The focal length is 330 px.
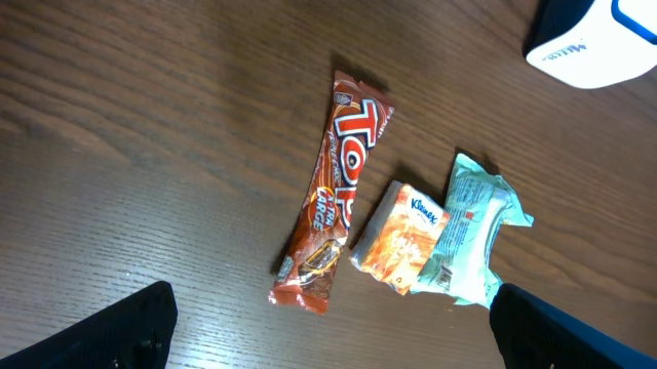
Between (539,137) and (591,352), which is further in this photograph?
(539,137)

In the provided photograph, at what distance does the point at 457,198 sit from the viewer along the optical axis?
0.268 metres

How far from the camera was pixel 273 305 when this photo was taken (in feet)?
0.855

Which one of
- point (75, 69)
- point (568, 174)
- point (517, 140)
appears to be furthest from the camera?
point (568, 174)

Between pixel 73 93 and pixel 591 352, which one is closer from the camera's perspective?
pixel 591 352

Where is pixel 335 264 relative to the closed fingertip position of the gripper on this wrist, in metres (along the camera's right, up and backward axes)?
(0.004, -0.025, -0.151)

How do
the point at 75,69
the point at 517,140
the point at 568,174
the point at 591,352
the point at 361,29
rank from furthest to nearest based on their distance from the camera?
1. the point at 568,174
2. the point at 517,140
3. the point at 361,29
4. the point at 75,69
5. the point at 591,352

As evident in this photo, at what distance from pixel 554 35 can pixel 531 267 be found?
216 mm

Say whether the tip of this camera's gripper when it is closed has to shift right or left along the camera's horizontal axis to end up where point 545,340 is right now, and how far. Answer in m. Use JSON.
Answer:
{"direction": "right", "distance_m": 0.048}

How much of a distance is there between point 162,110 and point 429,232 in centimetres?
20.8

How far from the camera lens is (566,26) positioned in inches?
10.10

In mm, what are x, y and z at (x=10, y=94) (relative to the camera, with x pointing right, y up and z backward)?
(-190, 54, -196)

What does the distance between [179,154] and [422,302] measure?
0.238 m

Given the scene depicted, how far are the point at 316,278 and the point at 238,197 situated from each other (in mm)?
82

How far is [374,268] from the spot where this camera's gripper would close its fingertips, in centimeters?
15.6

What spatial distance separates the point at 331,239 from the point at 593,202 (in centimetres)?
29.8

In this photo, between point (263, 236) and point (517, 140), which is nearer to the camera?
point (263, 236)

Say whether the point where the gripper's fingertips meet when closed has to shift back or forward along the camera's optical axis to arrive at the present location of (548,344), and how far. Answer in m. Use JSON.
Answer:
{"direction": "back", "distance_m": 0.023}

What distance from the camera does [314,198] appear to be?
248 mm

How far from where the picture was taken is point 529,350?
0.262ft

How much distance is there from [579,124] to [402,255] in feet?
0.774

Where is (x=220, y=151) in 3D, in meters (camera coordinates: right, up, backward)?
(-0.078, 0.024, -0.234)

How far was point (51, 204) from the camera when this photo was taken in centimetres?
20.9

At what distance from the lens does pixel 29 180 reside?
0.204 m

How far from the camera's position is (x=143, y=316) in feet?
0.274

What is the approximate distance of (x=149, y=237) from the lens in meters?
0.228

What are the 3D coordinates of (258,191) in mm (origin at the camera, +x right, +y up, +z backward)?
(-54, -4, -245)
